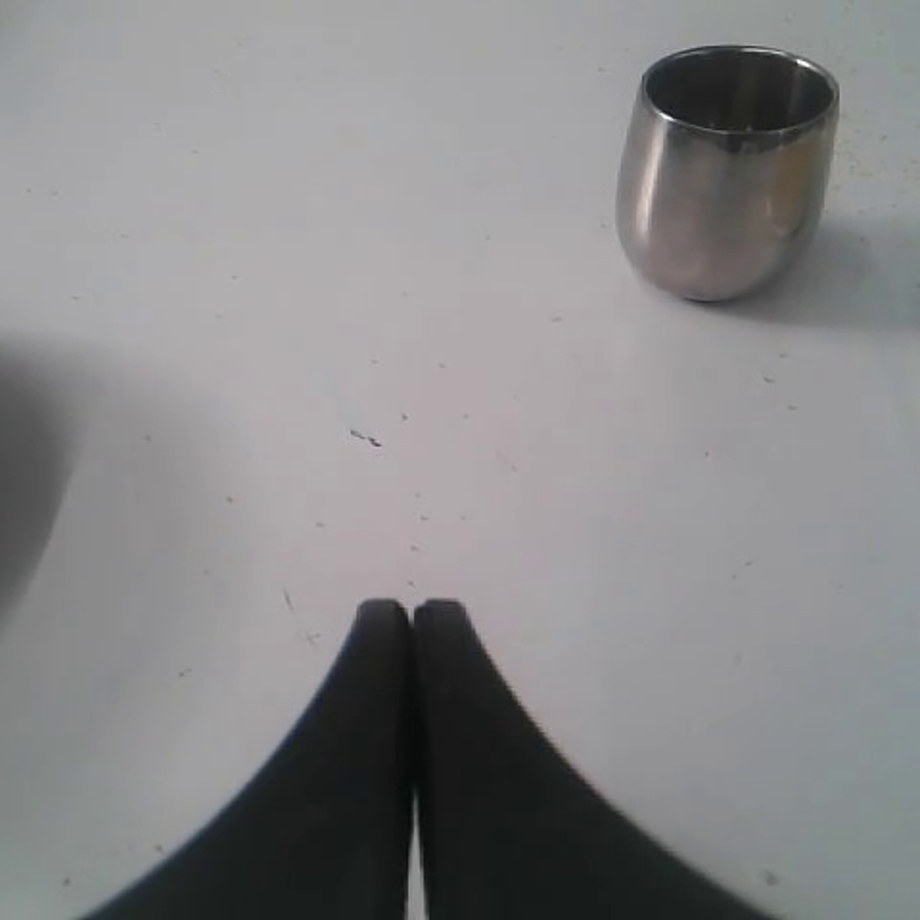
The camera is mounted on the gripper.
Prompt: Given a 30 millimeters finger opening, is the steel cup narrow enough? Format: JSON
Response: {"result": false}

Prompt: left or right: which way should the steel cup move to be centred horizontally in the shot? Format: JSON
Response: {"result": "left"}

